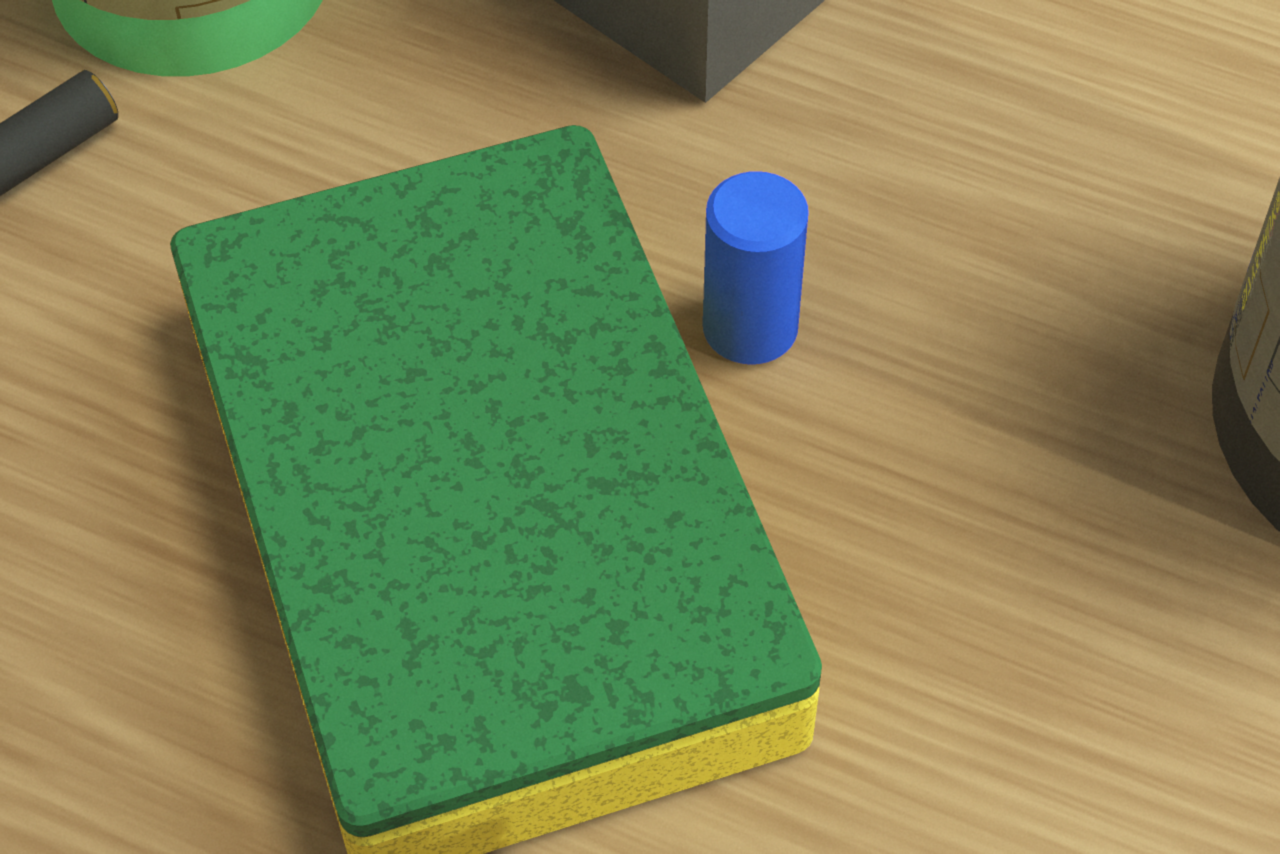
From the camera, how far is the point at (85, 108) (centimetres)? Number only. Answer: 41.7
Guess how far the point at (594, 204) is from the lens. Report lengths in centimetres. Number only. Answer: 38.5
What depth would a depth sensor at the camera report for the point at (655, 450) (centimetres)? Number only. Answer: 35.9
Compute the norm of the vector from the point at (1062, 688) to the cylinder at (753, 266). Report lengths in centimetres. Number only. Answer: 8.1
